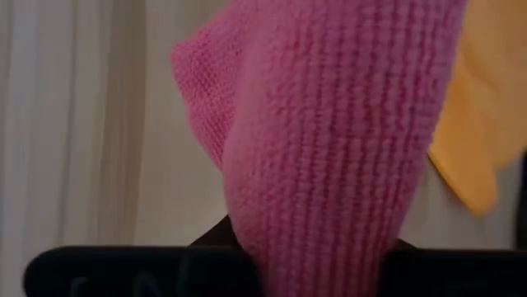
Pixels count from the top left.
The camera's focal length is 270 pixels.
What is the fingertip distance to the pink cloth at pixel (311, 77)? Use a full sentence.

The gap from the gripper tips to the pink cloth at pixel (311, 77) is around 7 centimeters.

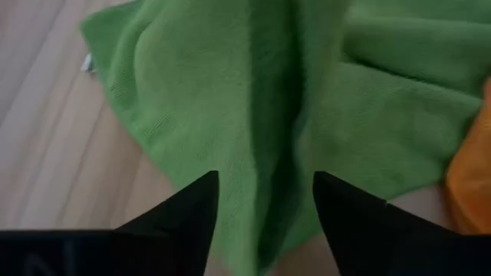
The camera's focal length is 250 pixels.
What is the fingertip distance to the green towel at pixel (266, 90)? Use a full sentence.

The gap from the gripper tips to the green towel at pixel (266, 90) is around 7 centimeters.

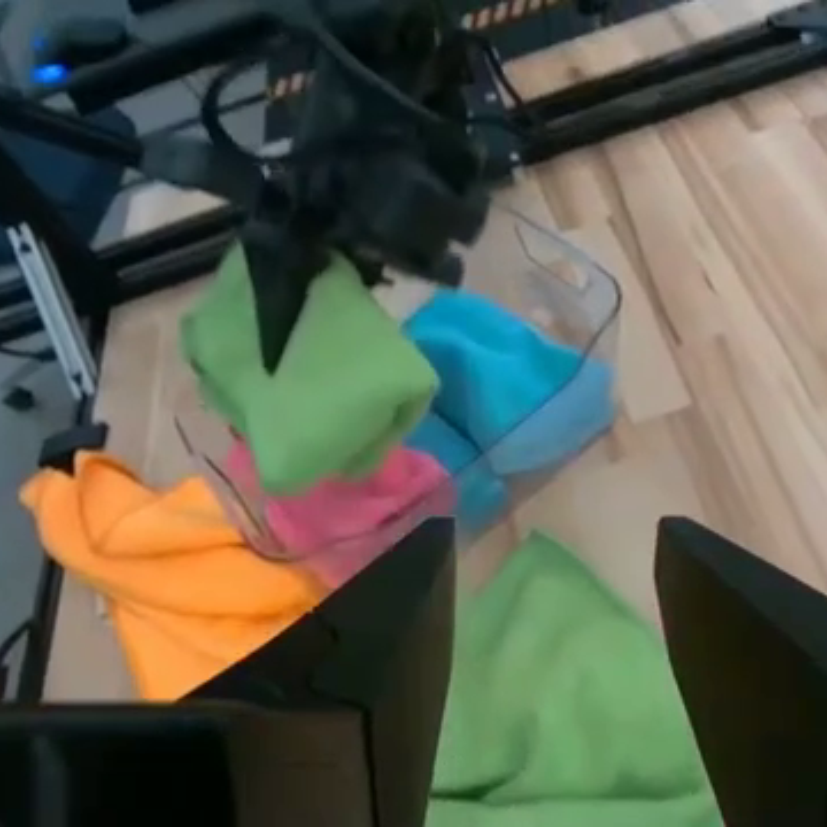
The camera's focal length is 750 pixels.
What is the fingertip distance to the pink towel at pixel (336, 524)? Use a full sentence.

The gap from the gripper tips to the pink towel at pixel (336, 524) is around 32 centimeters.

